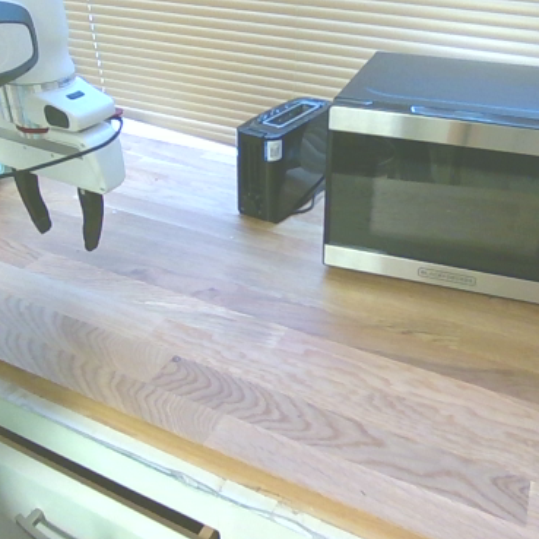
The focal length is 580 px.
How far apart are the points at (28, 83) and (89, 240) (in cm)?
20.3
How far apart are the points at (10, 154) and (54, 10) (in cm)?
19.8
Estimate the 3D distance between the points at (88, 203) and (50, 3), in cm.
22.5
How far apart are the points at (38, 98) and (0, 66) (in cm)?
7.4
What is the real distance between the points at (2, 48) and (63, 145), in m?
0.141
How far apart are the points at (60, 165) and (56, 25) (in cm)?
15.7
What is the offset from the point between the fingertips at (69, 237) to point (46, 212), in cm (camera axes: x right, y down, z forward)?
-3.3, -3.3, 0.6
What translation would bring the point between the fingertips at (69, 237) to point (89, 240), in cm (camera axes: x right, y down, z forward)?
4.0, 0.3, -3.6
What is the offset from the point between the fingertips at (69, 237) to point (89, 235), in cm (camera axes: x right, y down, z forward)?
4.1, -0.2, -4.0
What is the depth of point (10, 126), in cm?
68.2
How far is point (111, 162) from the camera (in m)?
0.652
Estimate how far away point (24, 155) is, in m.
0.695
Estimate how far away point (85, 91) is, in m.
0.650
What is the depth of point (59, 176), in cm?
68.3
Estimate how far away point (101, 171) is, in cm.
64.3
